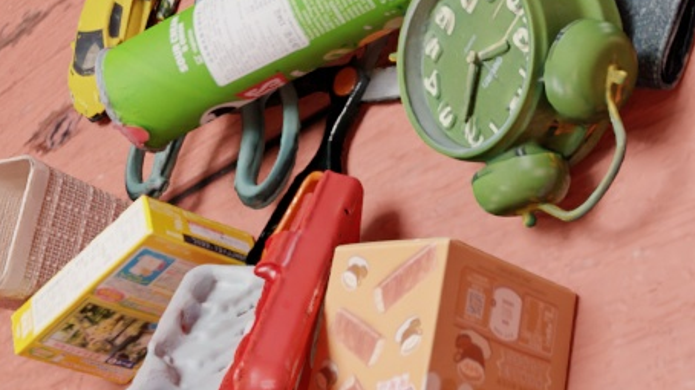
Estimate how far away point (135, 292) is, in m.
0.85
